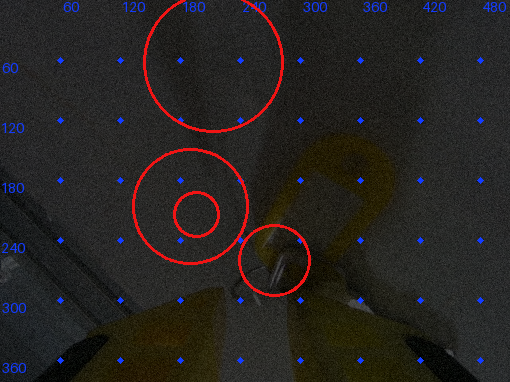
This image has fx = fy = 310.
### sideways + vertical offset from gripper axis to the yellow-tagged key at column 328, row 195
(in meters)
0.017 meters to the right, 0.036 meters up

